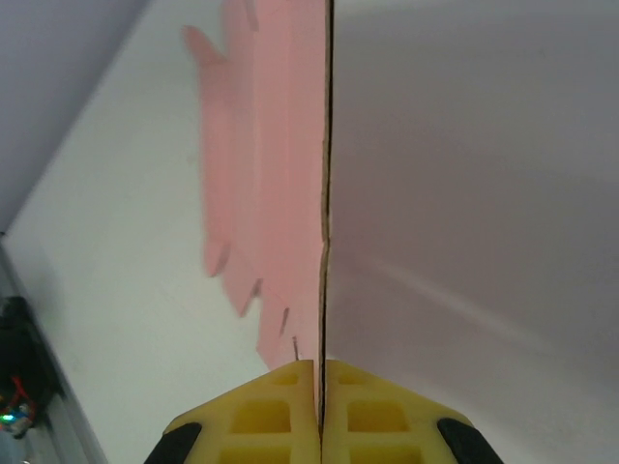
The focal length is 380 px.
<question>Kindly provide the distance between the spot at [112, 349] and the spot at [242, 324]. (Unit: meters)</question>
<answer>Around 0.166 metres.</answer>
<question>Determine the distance from the spot at [9, 236] to the spot at [419, 326]. (Unit: meters)</question>
<answer>Around 0.681 metres.</answer>
<question>More than 1 metre between the camera and the spot at [101, 37]? Return a boolean.</question>
<answer>False</answer>
<question>Is the spot at [419, 326] in excess of 0.1 metres from the lens? Return a boolean.</question>
<answer>True</answer>
<question>Give me the range from the camera to the spot at [242, 324]. (Unit: meters)</question>
<answer>Around 0.289 metres.</answer>
